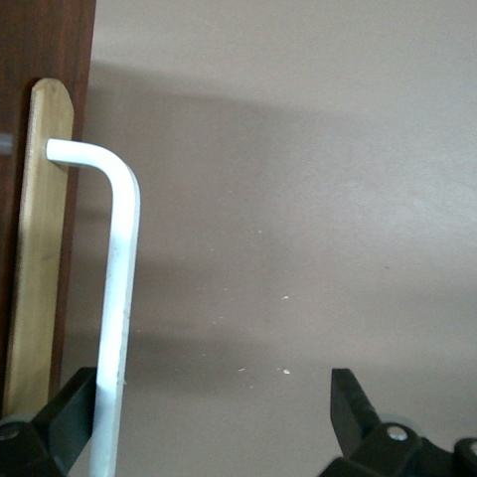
How should I move — left/right, up/down — so the gripper aims at the white handle at 117,298 in cm? Reply in plain English. -> 3.2 cm to the left and 4.6 cm up in the end effector's frame.
